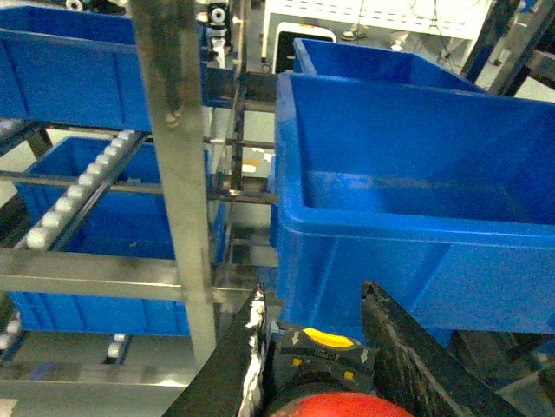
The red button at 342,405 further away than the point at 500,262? no
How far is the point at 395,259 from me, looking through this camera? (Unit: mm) 303 mm.
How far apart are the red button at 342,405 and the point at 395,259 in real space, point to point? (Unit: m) I'd say 0.255 m.
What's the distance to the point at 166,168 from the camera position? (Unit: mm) Roughly 285 mm from the viewpoint.
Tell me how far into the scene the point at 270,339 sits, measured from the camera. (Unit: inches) Depth: 3.3 in.
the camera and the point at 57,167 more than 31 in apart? yes
